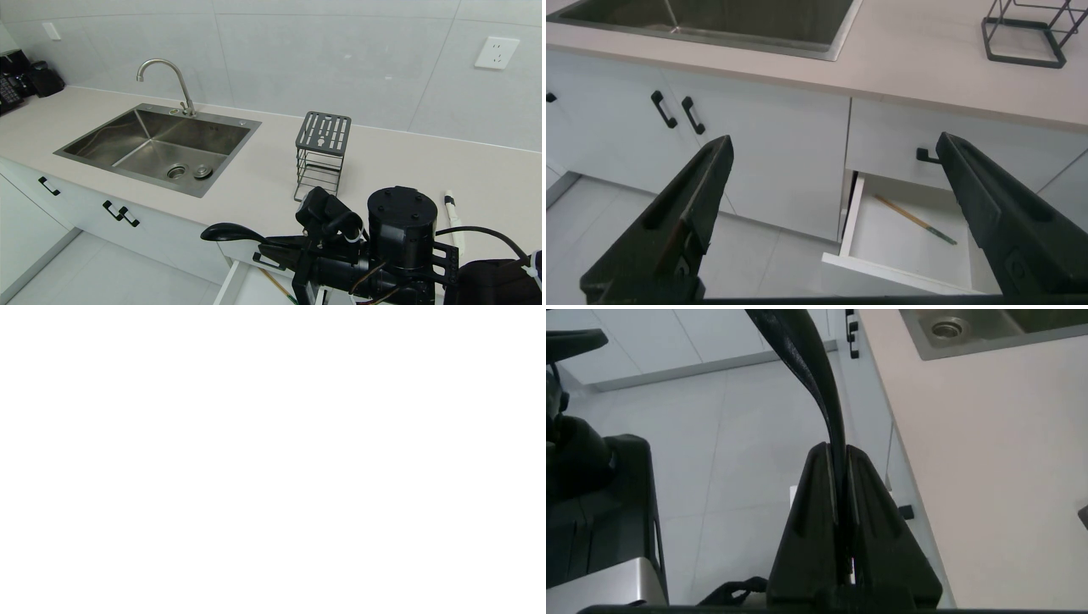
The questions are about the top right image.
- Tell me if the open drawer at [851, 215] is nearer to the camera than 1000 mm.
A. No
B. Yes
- B.
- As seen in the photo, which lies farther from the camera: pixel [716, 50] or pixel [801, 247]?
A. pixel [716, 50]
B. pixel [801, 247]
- B.
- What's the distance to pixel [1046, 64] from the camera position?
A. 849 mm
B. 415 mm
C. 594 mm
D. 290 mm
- B.
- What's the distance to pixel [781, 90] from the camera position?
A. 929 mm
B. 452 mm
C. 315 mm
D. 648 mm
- B.
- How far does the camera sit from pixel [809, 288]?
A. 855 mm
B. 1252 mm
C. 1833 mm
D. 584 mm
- A.
